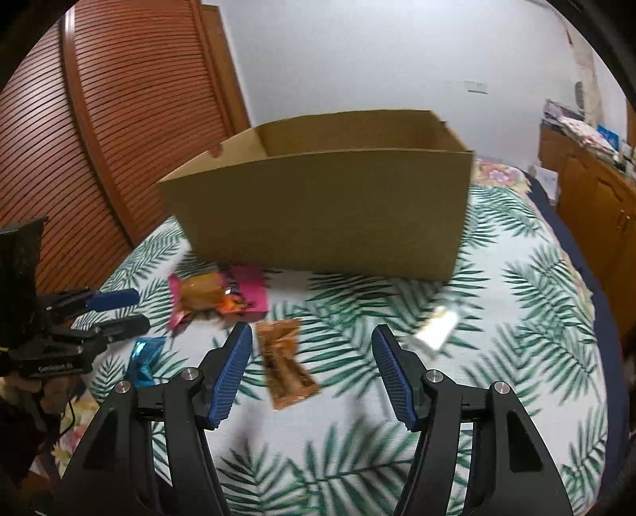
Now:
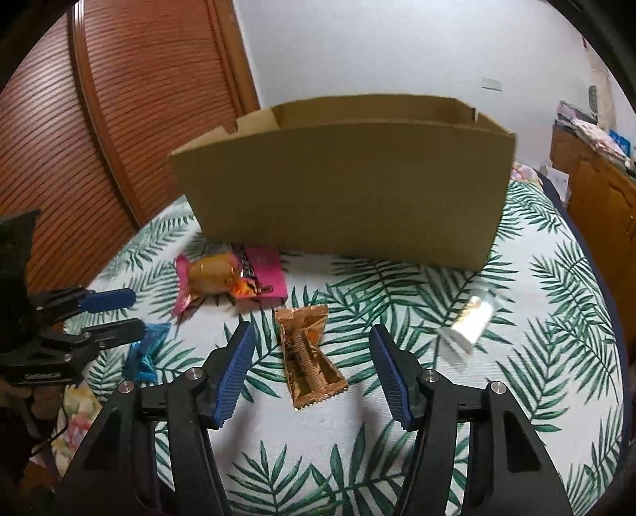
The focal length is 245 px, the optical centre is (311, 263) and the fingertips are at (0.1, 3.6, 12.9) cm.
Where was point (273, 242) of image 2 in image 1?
[257, 260]
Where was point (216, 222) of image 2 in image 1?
[206, 242]
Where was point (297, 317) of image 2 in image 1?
[275, 329]
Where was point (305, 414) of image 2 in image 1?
[283, 415]
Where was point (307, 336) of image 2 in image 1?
[283, 345]
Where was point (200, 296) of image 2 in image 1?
[192, 312]
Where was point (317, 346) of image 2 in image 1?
[293, 354]
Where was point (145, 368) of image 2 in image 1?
[144, 377]
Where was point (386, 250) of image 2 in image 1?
[359, 265]
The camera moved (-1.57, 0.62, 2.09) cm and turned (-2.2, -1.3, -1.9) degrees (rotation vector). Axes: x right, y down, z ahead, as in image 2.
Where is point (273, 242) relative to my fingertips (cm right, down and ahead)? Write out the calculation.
Same point in image 1: (257, 260)
Lens distortion: too large to triangulate
Depth by eye ≈ 24.7 cm
Right of the camera = (x - centre x) × depth / focal length = (273 - 311) × 24.7 / 245 = -3.8 cm
Down from the camera = (y - centre y) × depth / focal length = (242 - 263) × 24.7 / 245 = -2.1 cm
Offset = (right, down, depth) - fingertips = (-3.8, -2.1, 24.7) - (0.1, 3.6, 12.9) = (-3.9, -5.7, 11.8) cm
Between the fingers? no
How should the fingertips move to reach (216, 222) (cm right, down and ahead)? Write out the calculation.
Same point in image 1: (206, 242)
Lens distortion: small
Without the rotation = (206, 242) rotated by (2.2, 1.3, 1.9) degrees = (213, 229)
Disparity in y = 229 - 222 = 7 px, too small to triangulate
Depth by eye ≈ 25.6 cm
Right of the camera ≈ -10.5 cm
Down from the camera ≈ -4.5 cm
Offset = (right, down, depth) - fingertips = (-10.5, -4.5, 25.6) - (0.1, 3.6, 12.9) = (-10.6, -8.1, 12.7) cm
Between the fingers? no
